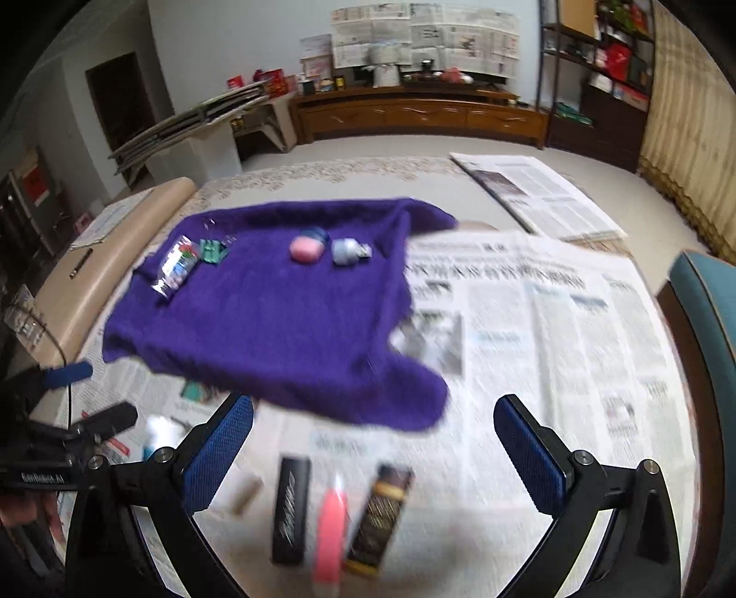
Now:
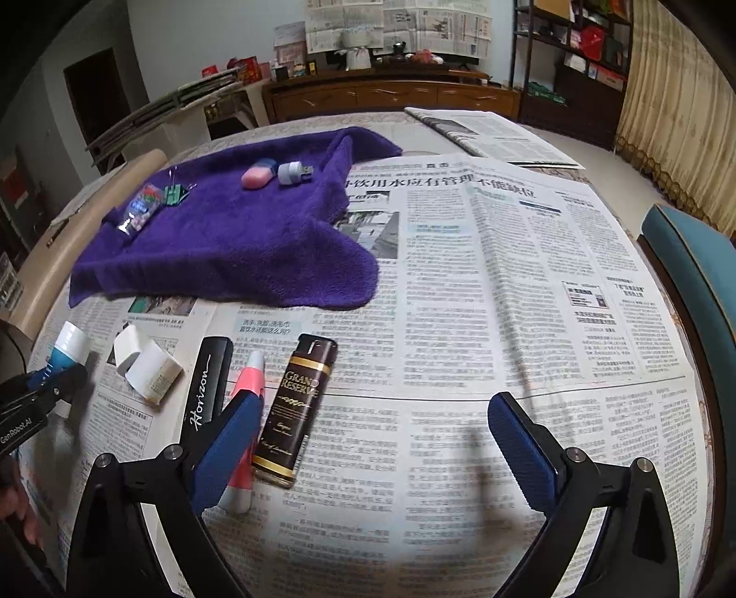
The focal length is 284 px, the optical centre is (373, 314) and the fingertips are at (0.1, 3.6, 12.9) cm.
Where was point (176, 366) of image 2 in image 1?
[254, 477]
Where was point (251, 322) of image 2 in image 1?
[327, 439]
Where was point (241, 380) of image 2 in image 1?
[328, 503]
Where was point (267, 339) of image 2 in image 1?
[345, 459]
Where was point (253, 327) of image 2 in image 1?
[330, 445]
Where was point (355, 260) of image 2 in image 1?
[427, 392]
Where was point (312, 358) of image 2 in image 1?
[393, 485]
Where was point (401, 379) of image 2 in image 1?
[467, 500]
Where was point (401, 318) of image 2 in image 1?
[467, 444]
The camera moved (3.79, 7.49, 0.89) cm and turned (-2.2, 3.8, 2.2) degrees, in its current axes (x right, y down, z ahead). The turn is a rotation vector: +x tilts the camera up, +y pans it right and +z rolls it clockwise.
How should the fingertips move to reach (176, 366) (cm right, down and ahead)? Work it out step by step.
Match in image 1: (254, 477)
Lens distortion: too large to triangulate
Estimated depth: about 14.1 cm
Right of the camera: about -12.0 cm
Down from the camera: about 3.2 cm
Offset = (right, down, depth) - fingertips = (-12.0, 3.2, 14.1) - (0.1, 3.6, 12.9) = (-12.1, -0.4, 1.2) cm
Would closing now pinch that exact spot? no
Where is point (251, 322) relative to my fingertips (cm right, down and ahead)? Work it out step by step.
Match in image 1: (327, 439)
Lens distortion: too large to triangulate
Estimated depth: about 17.1 cm
Right of the camera: about -7.8 cm
Down from the camera: about 0.5 cm
Offset = (right, down, depth) - fingertips = (-7.8, 0.5, 17.1) - (0.1, 3.6, 12.9) = (-7.9, -3.1, 4.2) cm
Would closing now pinch that exact spot? no
